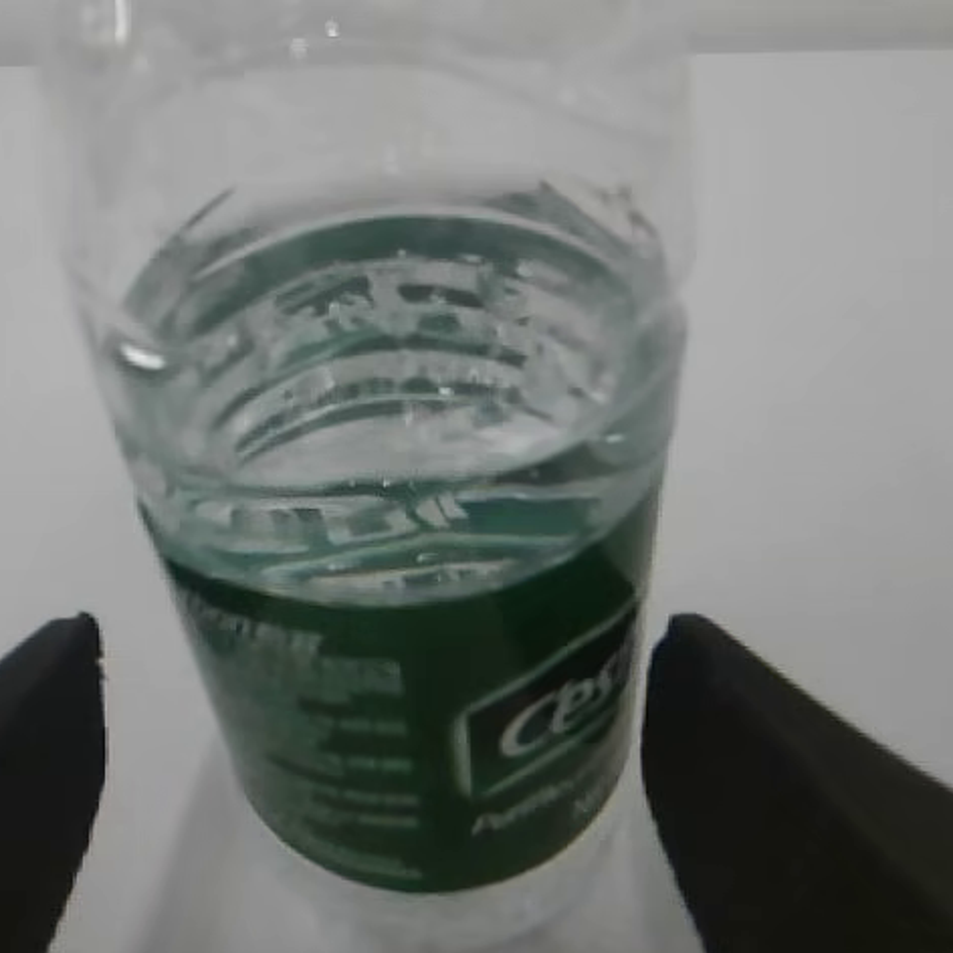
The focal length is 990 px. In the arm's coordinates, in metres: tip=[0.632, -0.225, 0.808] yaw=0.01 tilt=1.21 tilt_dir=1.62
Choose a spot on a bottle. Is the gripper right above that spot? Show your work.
Bottle: pixel (376, 233)
Where the gripper would land: (393, 834)
Offset right in the picture: about 0.000 m
Offset up in the picture: about 0.182 m
Picture right, in the arm's axes = (cos(yaw), sin(yaw)) = (cos(0.01), sin(0.01)) = (1.000, 0.010)
Picture up, in the arm's axes = (-sin(yaw), cos(yaw)) = (-0.010, 1.000)
Move = offset right * picture right + offset up * picture up = 0.000 * (1.000, 0.010) + 0.182 * (-0.010, 1.000) = (-0.002, 0.182) m
New position = tip + move = (0.632, -0.225) + (-0.002, 0.182) = (0.630, -0.043) m
Distance to move = sqrt((-0.002)^2 + 0.182^2) = 0.182 m
Lined up (within 0.02 m)? 0.182 >= 0.02, so no
